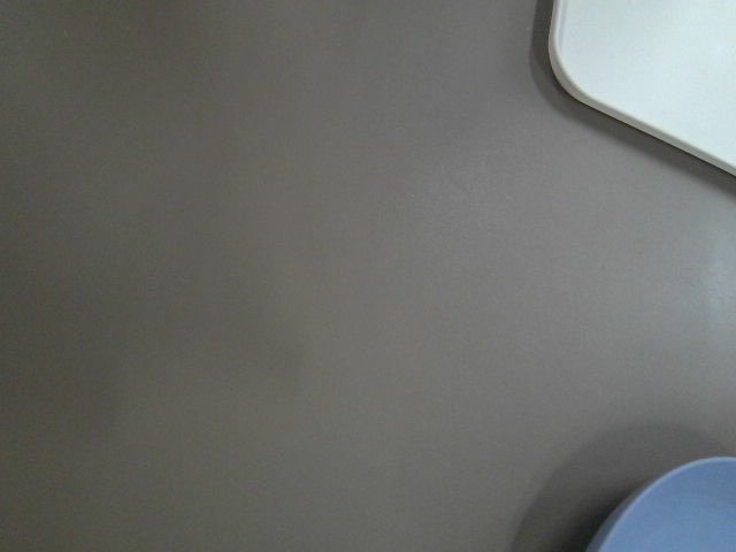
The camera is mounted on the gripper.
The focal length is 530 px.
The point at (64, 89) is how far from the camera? 9.3 in
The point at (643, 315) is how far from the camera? 12.7 in
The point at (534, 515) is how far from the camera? 10.7 in
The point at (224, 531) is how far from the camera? 8.7 in
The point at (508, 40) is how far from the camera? 13.0 in
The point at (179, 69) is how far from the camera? 10.1 in
